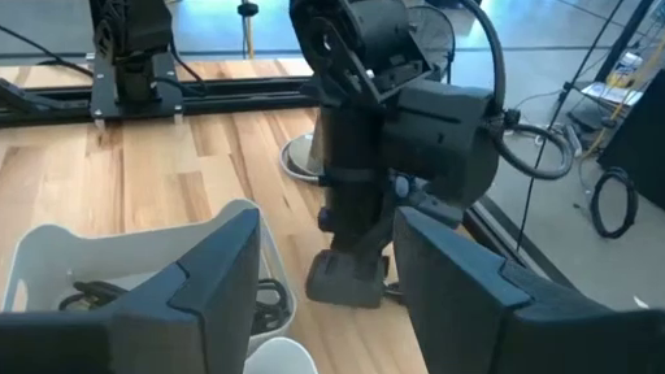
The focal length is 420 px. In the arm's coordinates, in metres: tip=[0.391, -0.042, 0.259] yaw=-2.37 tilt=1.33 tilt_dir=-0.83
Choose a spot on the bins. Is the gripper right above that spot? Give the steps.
Bins: at (127, 268)
Where the gripper would land: below the picture
Gap right in the picture ≈ -0.133 m
Gap up in the picture ≈ 0.178 m
Picture right, in the arm's axes = (cos(yaw), sin(yaw)) = (cos(-2.37), sin(-2.37)) = (-0.717, -0.697)
Picture up, in the arm's axes = (-sin(yaw), cos(yaw)) = (0.697, -0.717)
Move = gap right · picture right + gap up · picture up = -0.133 · (-0.717, -0.697) + 0.178 · (0.697, -0.717) = (0.219, -0.035) m
Target = tip + move = (0.391, -0.042) + (0.219, -0.035) = (0.610, -0.077) m
Length of the move = √(0.219² + (-0.035)²) = 0.222 m
Lined up (within 0.02 m)? 0.222 ≥ 0.02, so no
